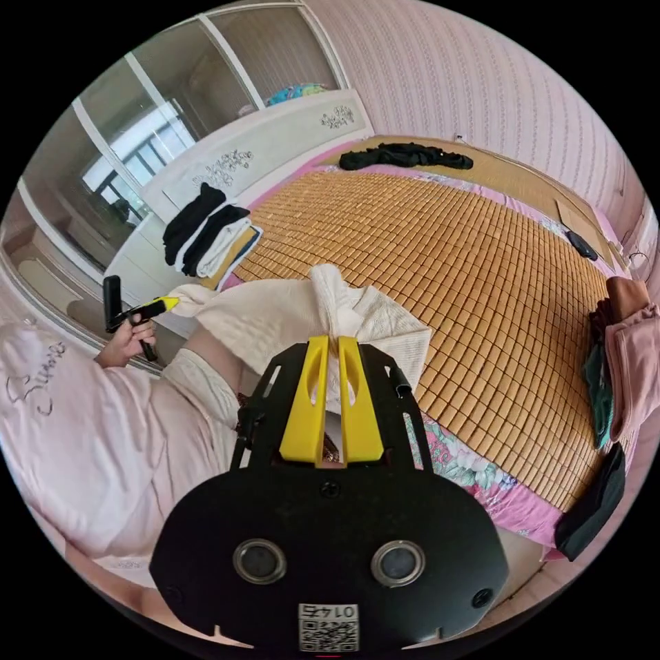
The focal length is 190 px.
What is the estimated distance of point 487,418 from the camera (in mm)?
254

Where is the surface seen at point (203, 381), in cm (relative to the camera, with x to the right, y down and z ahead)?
(-27.6, 11.0, 35.9)

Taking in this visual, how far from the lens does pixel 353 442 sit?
60 millimetres

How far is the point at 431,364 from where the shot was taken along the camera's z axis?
1.091 feet

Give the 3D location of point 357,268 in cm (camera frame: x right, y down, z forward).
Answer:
(7.1, -15.9, 48.9)

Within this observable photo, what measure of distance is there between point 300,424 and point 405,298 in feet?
1.324

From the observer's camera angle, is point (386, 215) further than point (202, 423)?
Yes

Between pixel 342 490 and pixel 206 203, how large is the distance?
2.577ft

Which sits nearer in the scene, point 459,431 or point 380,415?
point 380,415

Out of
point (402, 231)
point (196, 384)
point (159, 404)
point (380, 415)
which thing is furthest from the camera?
point (402, 231)

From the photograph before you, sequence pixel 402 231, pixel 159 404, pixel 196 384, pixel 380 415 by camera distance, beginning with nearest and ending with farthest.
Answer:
1. pixel 380 415
2. pixel 159 404
3. pixel 196 384
4. pixel 402 231

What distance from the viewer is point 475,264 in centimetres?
39.9

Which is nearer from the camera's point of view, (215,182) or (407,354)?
(407,354)

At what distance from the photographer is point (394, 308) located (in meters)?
0.387

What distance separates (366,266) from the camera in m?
0.487

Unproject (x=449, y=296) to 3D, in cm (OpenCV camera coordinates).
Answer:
(26.6, -7.6, 38.3)

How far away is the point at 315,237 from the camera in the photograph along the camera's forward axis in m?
0.611

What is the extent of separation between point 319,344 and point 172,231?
79.9cm

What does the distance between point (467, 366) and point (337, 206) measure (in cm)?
70.1

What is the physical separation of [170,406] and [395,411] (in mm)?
381

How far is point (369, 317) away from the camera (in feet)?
1.269

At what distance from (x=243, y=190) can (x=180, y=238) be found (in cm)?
64.4

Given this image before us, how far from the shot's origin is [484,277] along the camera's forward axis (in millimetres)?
375
